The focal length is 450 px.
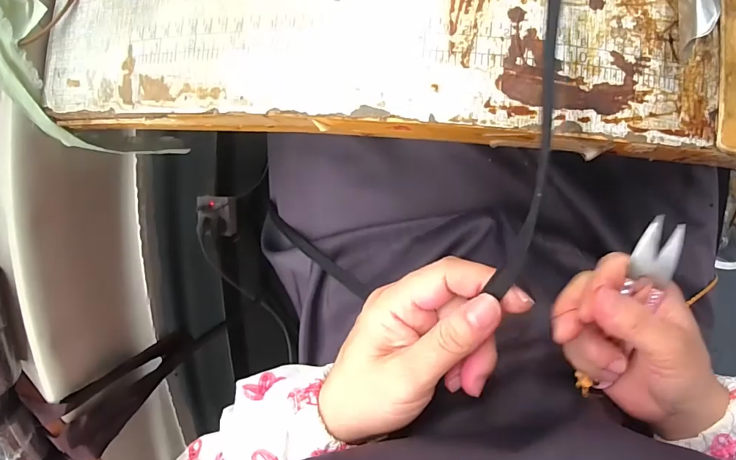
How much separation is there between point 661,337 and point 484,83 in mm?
150

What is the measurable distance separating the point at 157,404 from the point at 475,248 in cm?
35.9

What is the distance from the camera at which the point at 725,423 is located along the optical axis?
17.9 cm

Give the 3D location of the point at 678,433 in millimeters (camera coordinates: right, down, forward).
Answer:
(170, 125, 197)

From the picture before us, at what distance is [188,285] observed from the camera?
1083 mm

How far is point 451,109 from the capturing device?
0.207 metres

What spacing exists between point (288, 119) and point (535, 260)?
0.225m

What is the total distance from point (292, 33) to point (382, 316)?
5.71 inches

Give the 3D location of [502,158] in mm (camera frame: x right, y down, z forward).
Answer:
(123, -66, 397)

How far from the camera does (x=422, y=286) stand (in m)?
0.199

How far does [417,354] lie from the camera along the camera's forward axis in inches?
7.48

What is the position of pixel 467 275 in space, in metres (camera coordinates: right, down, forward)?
(0.043, 0.020, 0.192)

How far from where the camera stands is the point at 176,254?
1.060 meters

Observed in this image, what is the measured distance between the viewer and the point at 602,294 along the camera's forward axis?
0.181 meters

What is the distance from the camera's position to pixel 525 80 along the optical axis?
19.9cm

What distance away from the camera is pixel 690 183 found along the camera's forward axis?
0.334m
